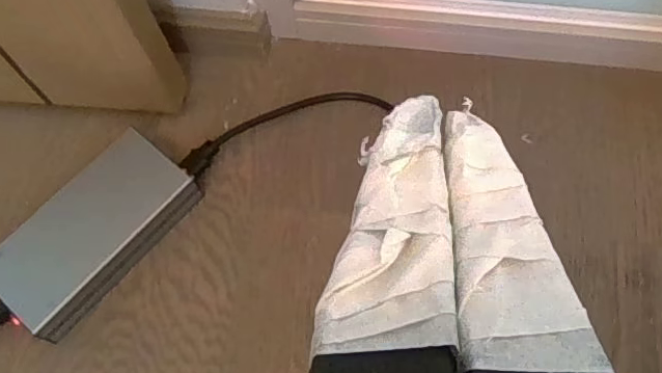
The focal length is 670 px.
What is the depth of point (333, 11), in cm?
82.0
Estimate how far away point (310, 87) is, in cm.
84.0
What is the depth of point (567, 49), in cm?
83.3
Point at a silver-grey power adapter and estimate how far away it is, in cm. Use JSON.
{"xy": [63, 259], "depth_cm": 69.1}
